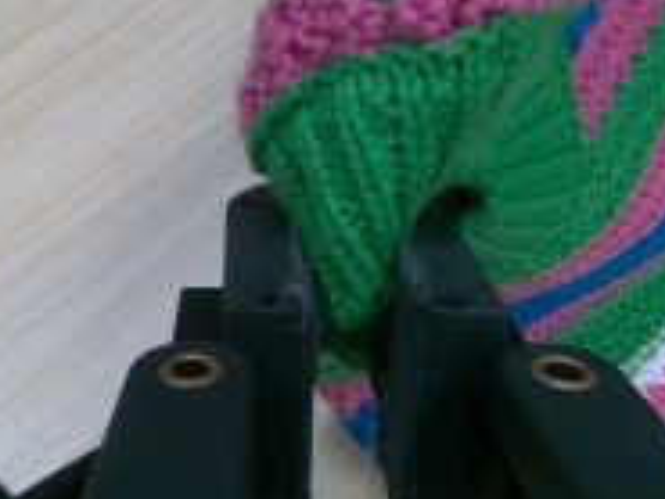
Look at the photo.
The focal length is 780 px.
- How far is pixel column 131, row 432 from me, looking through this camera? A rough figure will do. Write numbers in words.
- sixty-four millimetres
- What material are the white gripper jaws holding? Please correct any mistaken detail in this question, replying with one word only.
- Black
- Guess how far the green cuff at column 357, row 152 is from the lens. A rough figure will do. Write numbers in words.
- eighty-five millimetres
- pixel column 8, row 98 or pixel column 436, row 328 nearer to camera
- pixel column 436, row 328
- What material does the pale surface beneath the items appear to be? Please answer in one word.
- Wood
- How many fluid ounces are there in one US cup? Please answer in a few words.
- Eight fluid ounces
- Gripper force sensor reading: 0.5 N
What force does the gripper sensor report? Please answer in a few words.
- 0.5 N
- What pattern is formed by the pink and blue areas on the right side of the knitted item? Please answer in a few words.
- Stripes or bands
